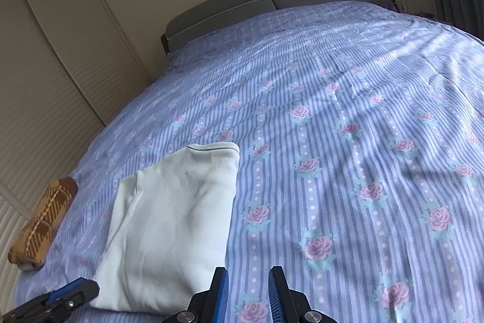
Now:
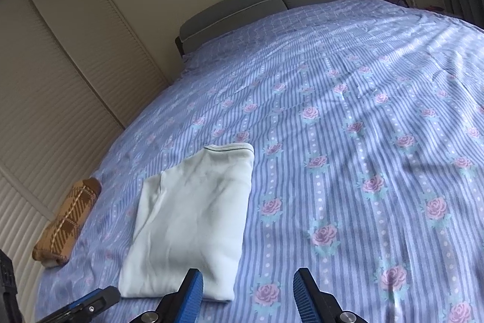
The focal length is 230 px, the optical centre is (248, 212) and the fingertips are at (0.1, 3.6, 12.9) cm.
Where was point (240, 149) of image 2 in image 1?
[224, 148]
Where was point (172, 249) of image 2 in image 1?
[147, 259]
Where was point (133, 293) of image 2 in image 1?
[107, 304]
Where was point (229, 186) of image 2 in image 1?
[212, 189]
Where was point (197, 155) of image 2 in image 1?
[177, 154]
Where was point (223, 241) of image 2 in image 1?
[204, 252]
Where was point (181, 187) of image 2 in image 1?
[159, 189]
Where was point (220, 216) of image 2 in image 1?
[201, 224]
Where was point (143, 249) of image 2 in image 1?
[118, 256]
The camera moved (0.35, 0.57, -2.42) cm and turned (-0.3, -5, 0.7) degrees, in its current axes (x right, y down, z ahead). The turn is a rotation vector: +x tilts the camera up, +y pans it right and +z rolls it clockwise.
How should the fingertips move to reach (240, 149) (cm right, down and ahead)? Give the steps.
Same point in image 1: (224, 148)
Lens distortion: small
Without the rotation = (224, 148) rotated by (0.3, 5, -0.7) degrees = (243, 147)
Shift in x = 243 - 240 = 3 px, too small to triangulate
Depth ≈ 26.8 cm
Right of the camera ≈ -1.0 cm
Down from the camera ≈ -7.5 cm
Offset = (right, down, depth) - fingertips = (-1.0, -7.5, 26.8) - (0.1, 3.6, 12.9) = (-1.1, -11.1, 13.9) cm
Would closing now pinch that exact spot? no
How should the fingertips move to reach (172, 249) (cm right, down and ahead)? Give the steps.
Same point in image 1: (147, 259)
Lens distortion: small
Without the rotation = (147, 259) rotated by (0.3, 5, -0.7) degrees = (171, 257)
Shift in y = 257 - 249 = 8 px, too small to triangulate
Depth ≈ 22.9 cm
Right of the camera ≈ -7.9 cm
Down from the camera ≈ 4.0 cm
Offset = (right, down, depth) - fingertips = (-7.9, 4.0, 22.9) - (0.1, 3.6, 12.9) = (-8.0, 0.4, 10.0) cm
Would closing now pinch that exact spot? no
